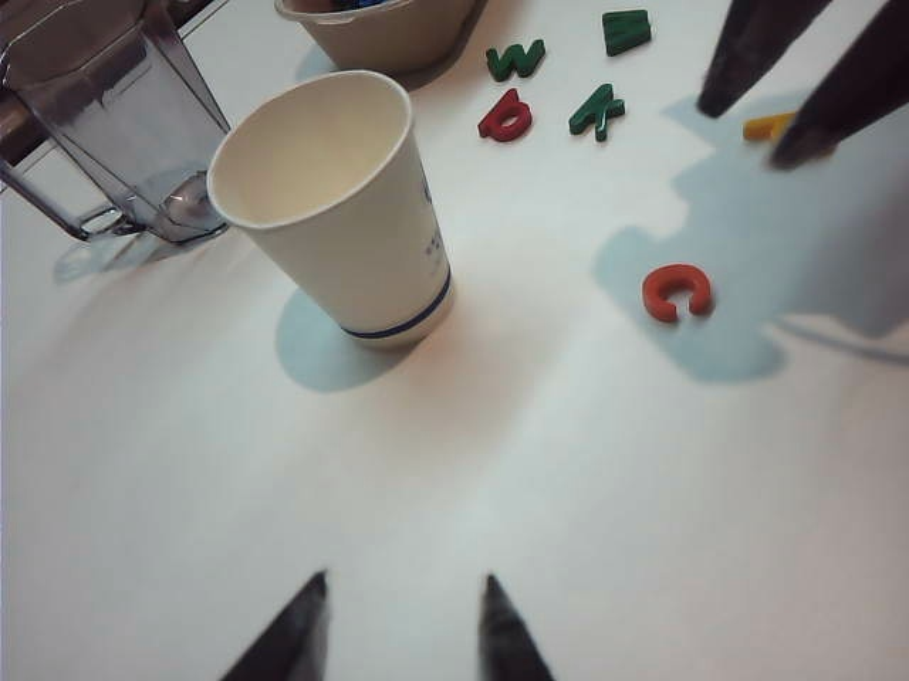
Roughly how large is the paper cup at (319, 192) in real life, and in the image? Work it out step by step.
Physical size ≈ 9.4 cm
Endpoints: (295, 87), (354, 337)
Size in pixels = √((354 − 295)² + (337 − 87)²) = 257 px
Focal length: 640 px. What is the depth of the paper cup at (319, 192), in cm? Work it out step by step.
Distance from the camera = focal length × physical size ÷ size in pixels = 640 × 9.4 ÷ 257 = 23.4 cm
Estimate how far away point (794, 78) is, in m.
0.291
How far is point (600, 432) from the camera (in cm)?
22.0
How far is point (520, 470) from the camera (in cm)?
22.0
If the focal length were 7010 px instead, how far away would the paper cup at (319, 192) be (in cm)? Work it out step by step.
Distance from the camera = focal length × physical size ÷ size in pixels = 7010 × 9.4 ÷ 257 = 256.4 cm
